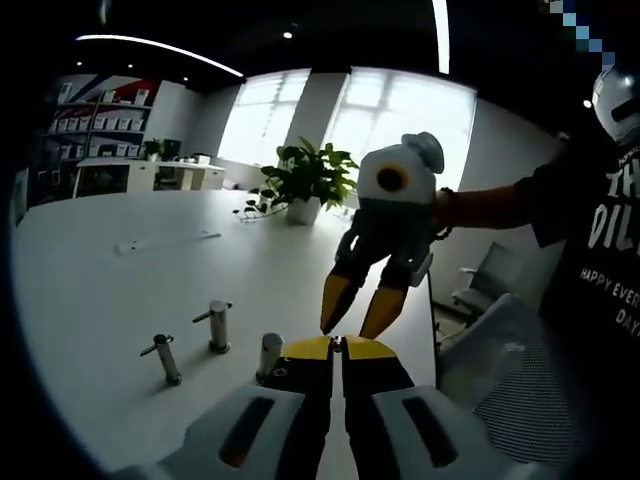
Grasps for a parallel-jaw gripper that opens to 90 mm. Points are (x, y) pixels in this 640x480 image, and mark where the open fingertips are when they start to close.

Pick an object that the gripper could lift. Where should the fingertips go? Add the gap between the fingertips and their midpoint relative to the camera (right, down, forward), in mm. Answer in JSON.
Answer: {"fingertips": [[205, 320], [229, 335]], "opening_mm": 35, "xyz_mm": [-127, 93, 194]}

